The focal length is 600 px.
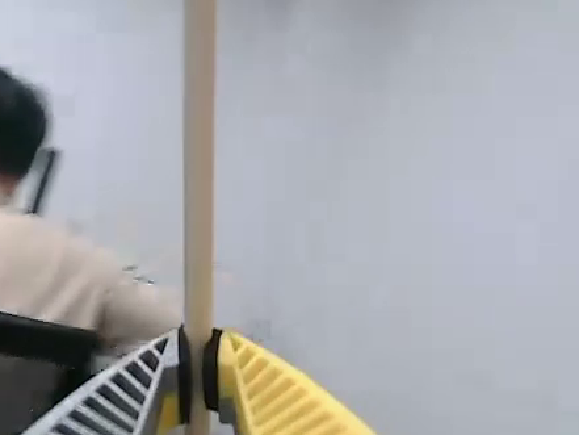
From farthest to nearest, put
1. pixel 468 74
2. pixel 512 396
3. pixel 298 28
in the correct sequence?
pixel 298 28, pixel 468 74, pixel 512 396

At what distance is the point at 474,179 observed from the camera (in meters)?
1.20

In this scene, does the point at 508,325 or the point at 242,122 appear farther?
the point at 242,122

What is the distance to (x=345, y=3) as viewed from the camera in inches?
67.08

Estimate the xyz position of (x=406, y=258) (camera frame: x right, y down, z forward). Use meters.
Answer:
(0.247, 0.087, 1.303)

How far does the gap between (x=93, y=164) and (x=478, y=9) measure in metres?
1.25

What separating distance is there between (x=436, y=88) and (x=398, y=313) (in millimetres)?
497

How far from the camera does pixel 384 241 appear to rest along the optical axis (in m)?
1.37

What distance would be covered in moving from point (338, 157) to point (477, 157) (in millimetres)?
456

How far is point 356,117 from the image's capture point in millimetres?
1573

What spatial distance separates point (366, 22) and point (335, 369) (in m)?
0.90

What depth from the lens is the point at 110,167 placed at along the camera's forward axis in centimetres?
195.1

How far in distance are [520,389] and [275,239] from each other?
0.86 m

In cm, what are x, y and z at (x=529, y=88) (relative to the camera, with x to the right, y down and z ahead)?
(43.6, -23.4, 115.5)

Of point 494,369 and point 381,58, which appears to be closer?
point 494,369

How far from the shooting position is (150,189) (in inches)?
76.93

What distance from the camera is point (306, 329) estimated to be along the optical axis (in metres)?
1.52

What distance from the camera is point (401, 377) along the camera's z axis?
48.64 inches

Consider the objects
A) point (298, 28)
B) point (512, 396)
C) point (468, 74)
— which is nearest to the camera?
point (512, 396)

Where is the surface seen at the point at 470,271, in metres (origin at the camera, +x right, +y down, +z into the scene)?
(0.337, 0.101, 1.159)

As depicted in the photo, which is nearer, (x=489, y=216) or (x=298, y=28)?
(x=489, y=216)

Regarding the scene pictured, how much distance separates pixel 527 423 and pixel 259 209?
1005mm

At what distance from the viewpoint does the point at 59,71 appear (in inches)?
76.62
